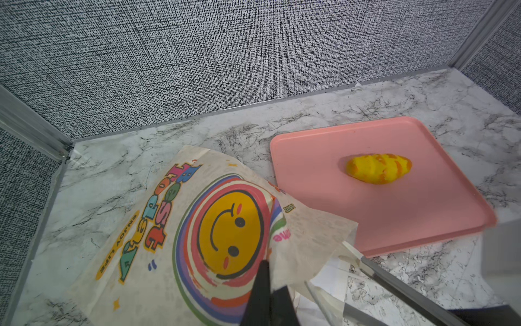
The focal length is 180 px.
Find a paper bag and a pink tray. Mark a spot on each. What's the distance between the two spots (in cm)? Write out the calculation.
Paper bag: pixel (197, 225), depth ≈ 15.3 cm
Pink tray: pixel (324, 157), depth ≈ 40.3 cm
Difference across the image ≈ 19.7 cm
Depth difference = 40.3 - 15.3 = 25.0 cm
Total distance = √(difference across the image² + depth difference²) = √(19.7² + 25.0²) = 31.8 cm
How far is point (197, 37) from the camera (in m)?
0.378
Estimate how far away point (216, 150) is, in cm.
41.5
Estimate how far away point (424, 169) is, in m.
0.394
